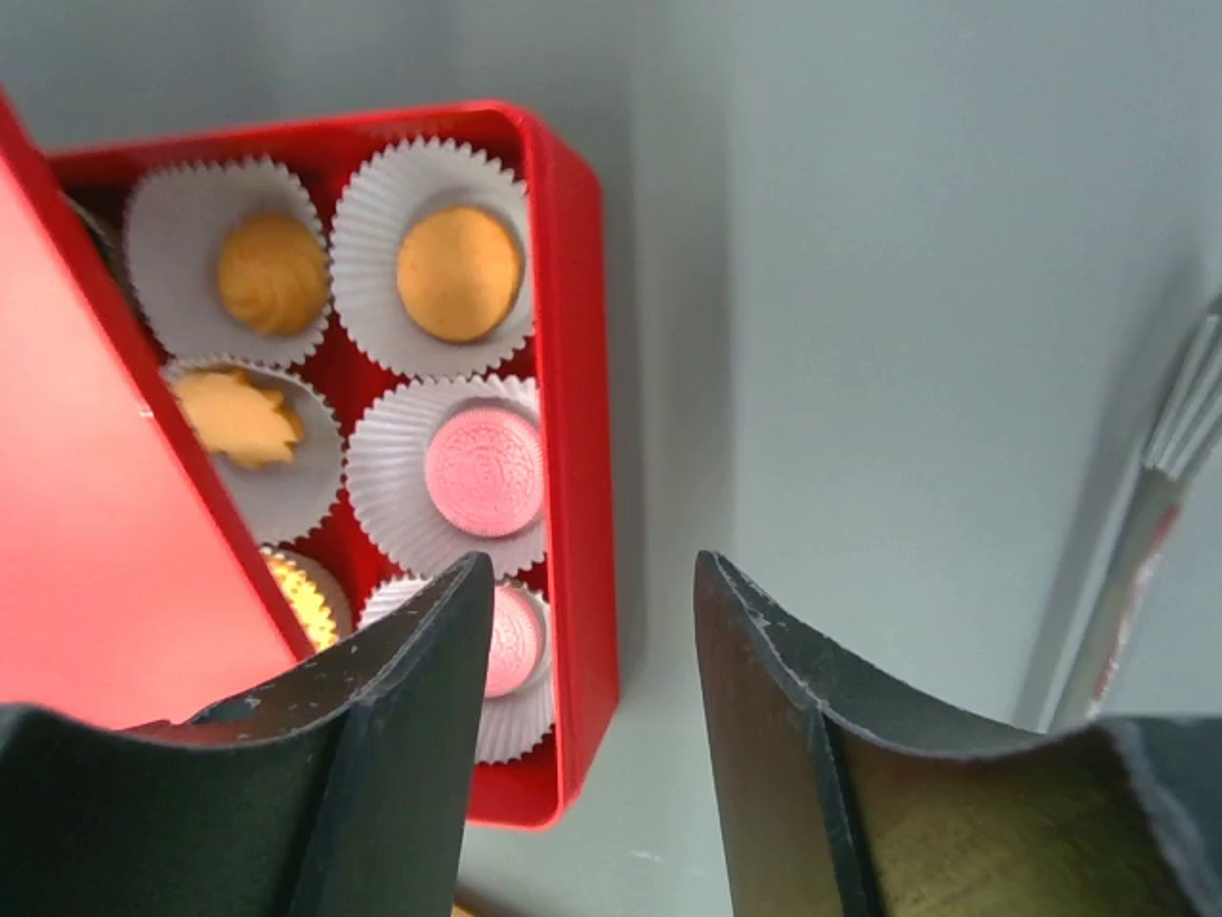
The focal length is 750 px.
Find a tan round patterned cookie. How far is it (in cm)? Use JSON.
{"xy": [273, 266], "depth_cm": 25.2}
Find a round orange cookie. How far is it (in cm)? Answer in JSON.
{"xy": [461, 258], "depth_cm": 23.9}
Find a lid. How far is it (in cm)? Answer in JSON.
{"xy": [146, 612], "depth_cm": 16.4}
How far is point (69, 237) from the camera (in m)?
0.133
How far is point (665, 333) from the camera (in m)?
0.241
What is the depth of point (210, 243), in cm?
25.7
